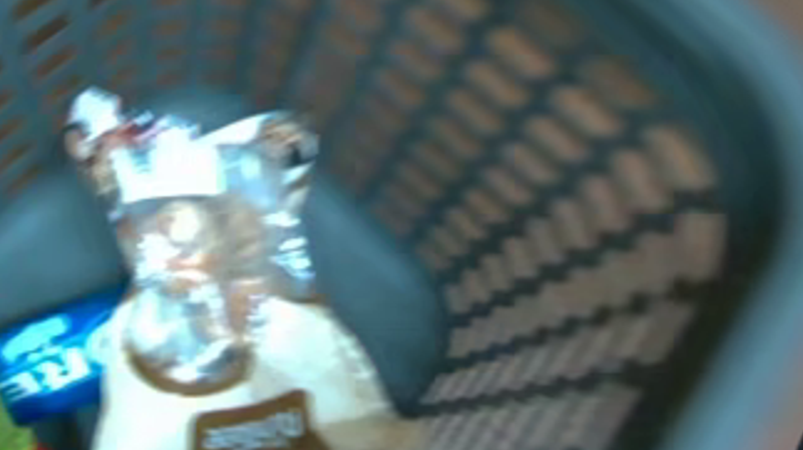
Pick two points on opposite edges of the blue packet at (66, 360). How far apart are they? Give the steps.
Real size ≈ 4.6 cm
Edge pixels: (48, 314), (85, 404)
Size in pixels = √((85 − 48)² + (404 − 314)²) = 97 px
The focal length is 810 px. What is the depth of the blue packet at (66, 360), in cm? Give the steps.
Depth = focal length × real size ÷ size in pixels = 810 × 4.6 ÷ 97 = 38.4 cm
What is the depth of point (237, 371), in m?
0.384
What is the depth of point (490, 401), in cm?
33.2
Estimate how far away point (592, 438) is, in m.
0.235
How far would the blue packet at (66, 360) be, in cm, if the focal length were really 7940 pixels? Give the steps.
Depth = focal length × real size ÷ size in pixels = 7940 × 4.6 ÷ 97 = 376.5 cm
